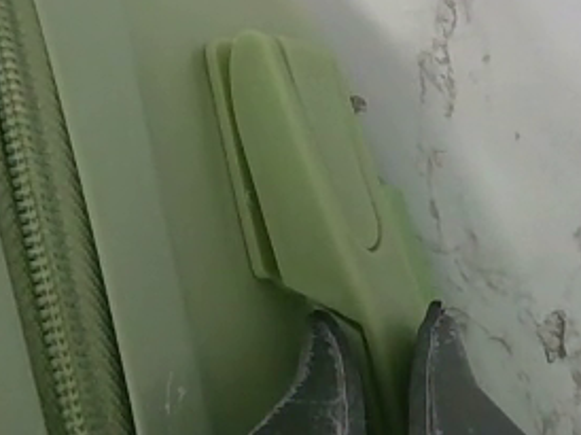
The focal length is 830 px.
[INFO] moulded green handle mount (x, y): (291, 155)
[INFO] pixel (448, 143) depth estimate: 211 millimeters
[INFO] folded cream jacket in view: N
